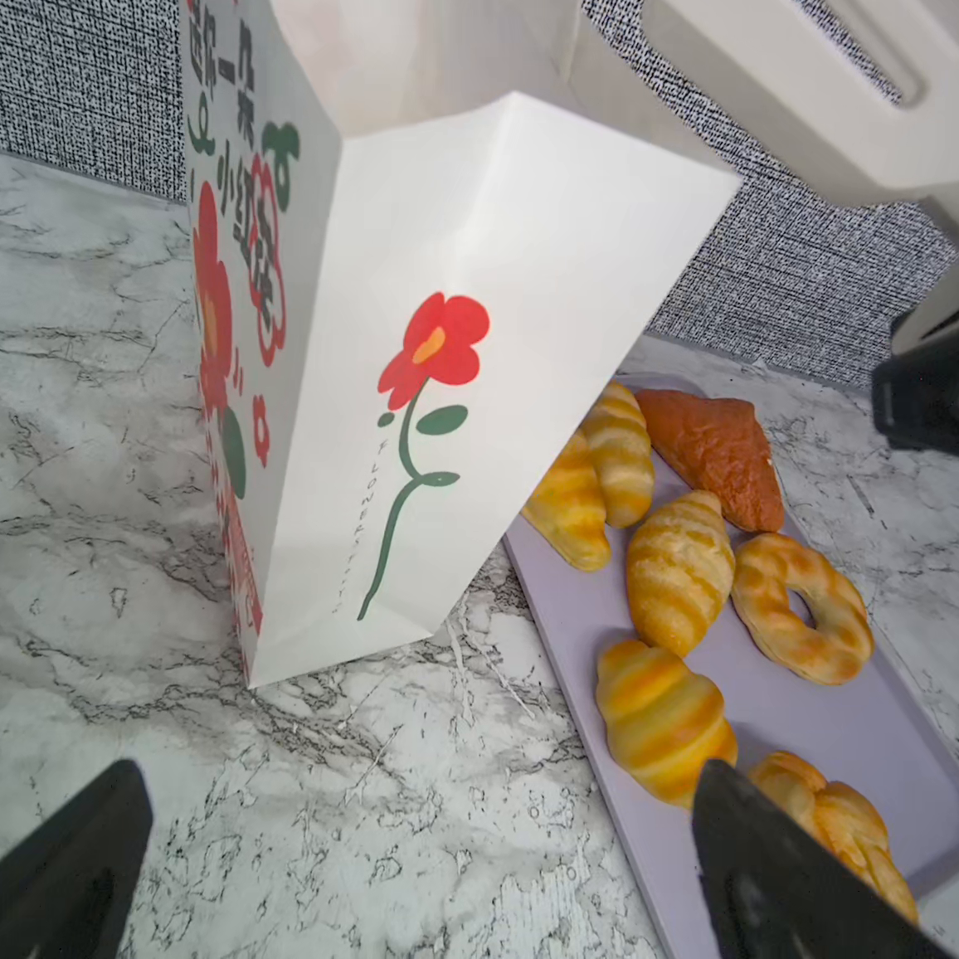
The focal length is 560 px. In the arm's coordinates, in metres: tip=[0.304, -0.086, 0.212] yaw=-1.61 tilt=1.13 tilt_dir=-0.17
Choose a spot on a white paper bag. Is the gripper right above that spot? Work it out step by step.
White paper bag: pixel (460, 203)
Spot straight below the gripper: (283, 879)
Offset right in the picture ≈ -0.003 m
Offset up in the picture ≈ 0.093 m
Picture right, in the arm's axes = (cos(yaw), sin(yaw)) = (cos(-1.61), sin(-1.61)) = (-0.039, -0.999)
Picture up, in the arm's axes = (-sin(yaw), cos(yaw)) = (0.999, -0.039)
Move = offset right × picture right + offset up × picture up = -0.003 × (-0.039, -0.999) + 0.093 × (0.999, -0.039) = (0.093, -0.001) m
Target = tip + move = (0.304, -0.086) + (0.093, -0.001) = (0.397, -0.087) m
Length of the move = √(0.093² + (-0.001)²) = 0.093 m
Lined up (within 0.02 m)? 0.093 ≥ 0.02, so no
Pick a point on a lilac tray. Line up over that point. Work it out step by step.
Lilac tray: pixel (858, 728)
Spot straight below the gripper: (283, 879)
Offset right in the picture ≈ 0.377 m
Offset up in the picture ≈ 0.084 m
Picture right, in the arm's axes = (cos(yaw), sin(yaw)) = (cos(-1.61), sin(-1.61)) = (-0.039, -0.999)
Picture up, in the arm's axes = (-sin(yaw), cos(yaw)) = (0.999, -0.039)
Move = offset right × picture right + offset up × picture up = 0.377 × (-0.039, -0.999) + 0.084 × (0.999, -0.039) = (0.069, -0.380) m
Target = tip + move = (0.304, -0.086) + (0.069, -0.380) = (0.373, -0.466) m
Length of the move = √(0.069² + (-0.380)²) = 0.386 m
Lined up before moving (within 0.02 m)? 0.386 ≥ 0.02, so no
